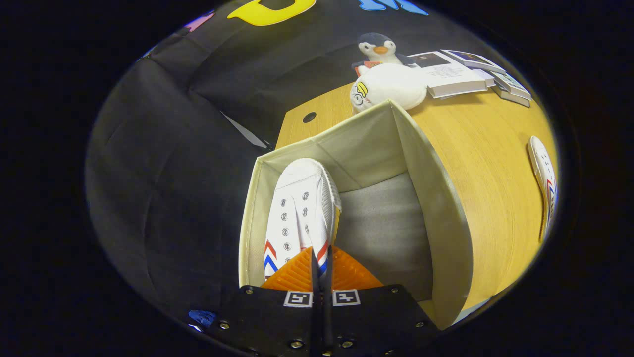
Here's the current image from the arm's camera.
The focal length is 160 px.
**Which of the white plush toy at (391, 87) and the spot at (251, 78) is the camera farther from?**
the spot at (251, 78)

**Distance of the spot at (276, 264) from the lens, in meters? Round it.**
approx. 0.13 meters

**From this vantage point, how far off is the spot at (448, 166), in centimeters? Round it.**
approx. 23 centimeters

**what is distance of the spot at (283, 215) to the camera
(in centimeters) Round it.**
approx. 15 centimeters

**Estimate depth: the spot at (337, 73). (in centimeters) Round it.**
approx. 53 centimeters

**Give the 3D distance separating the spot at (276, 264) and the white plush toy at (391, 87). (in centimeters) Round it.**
approx. 39 centimeters

